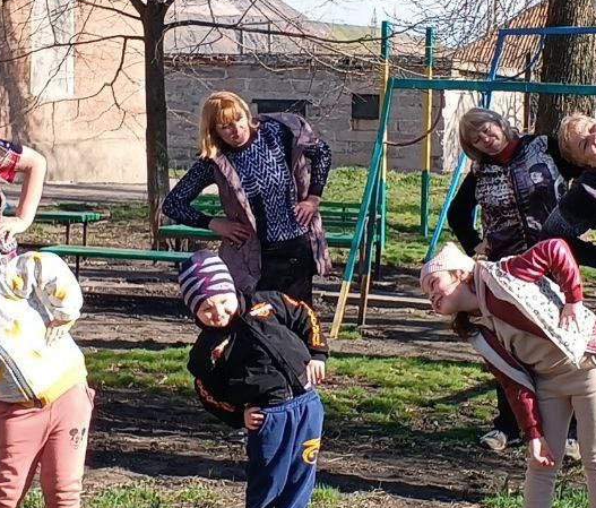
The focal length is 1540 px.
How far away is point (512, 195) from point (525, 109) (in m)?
6.27

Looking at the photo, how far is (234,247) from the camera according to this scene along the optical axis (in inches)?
259

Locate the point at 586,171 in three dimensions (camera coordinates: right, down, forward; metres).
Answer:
(1.11, -0.32, 5.93)

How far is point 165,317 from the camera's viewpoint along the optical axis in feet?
35.4

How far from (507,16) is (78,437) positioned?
9864mm

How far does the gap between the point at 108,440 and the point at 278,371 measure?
8.05ft

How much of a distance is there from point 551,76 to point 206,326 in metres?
7.84

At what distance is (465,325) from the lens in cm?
513

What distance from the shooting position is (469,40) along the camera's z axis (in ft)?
46.8

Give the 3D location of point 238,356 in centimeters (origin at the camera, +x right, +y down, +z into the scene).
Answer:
(-19, 32, 486)

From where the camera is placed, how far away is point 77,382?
4.75 m

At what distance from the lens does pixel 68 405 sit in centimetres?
473

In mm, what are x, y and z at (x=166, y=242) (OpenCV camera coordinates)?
(-1149, -100, 13468)

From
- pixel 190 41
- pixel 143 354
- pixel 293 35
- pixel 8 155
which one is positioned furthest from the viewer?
pixel 190 41

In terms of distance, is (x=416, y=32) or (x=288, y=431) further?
(x=416, y=32)

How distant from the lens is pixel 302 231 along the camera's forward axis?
6.58 m

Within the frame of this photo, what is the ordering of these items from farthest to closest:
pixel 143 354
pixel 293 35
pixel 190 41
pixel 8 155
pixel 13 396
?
pixel 190 41
pixel 293 35
pixel 143 354
pixel 8 155
pixel 13 396

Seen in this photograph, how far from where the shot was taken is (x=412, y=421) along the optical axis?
25.1 feet

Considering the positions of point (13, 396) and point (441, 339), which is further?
point (441, 339)

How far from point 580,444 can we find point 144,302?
6.54 metres

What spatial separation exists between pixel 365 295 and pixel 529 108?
161 inches

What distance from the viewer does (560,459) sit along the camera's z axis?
17.0 feet

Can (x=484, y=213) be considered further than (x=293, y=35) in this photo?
No
